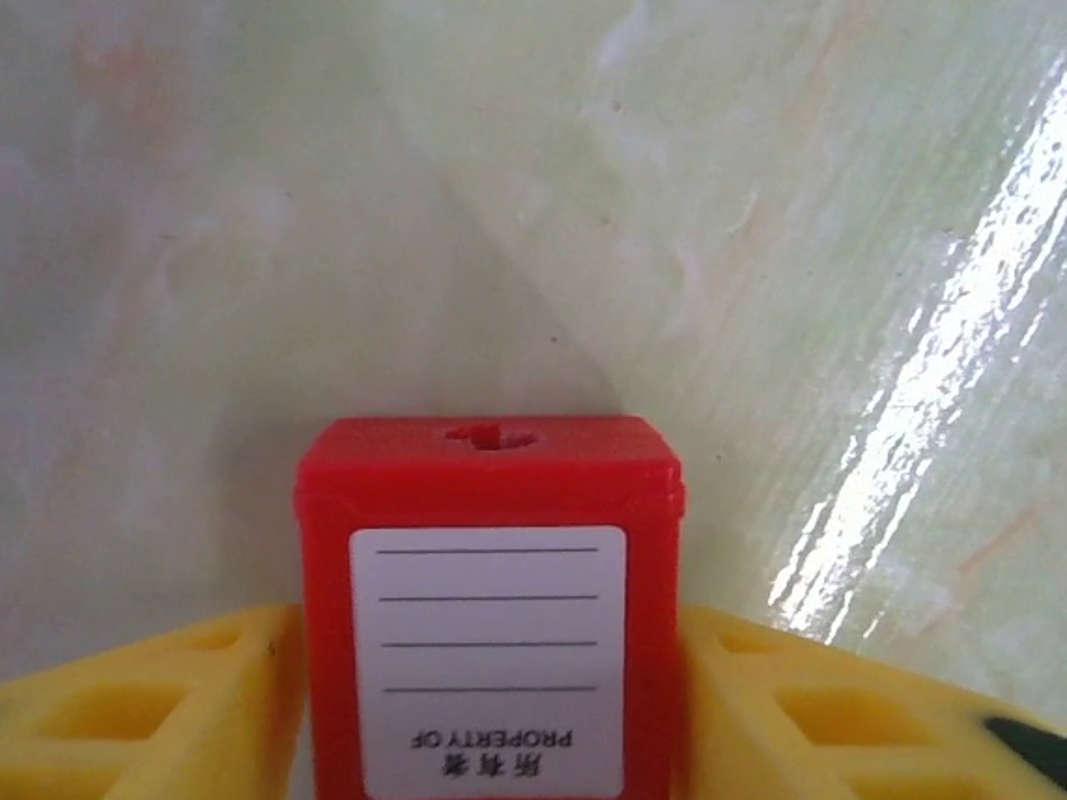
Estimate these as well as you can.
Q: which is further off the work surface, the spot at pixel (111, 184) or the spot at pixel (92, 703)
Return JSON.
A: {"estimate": "spot at pixel (92, 703)"}
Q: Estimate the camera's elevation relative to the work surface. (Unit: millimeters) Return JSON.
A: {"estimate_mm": 89}
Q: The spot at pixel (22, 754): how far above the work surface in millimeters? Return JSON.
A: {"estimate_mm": 39}
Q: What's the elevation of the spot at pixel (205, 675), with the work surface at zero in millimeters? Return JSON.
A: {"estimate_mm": 25}
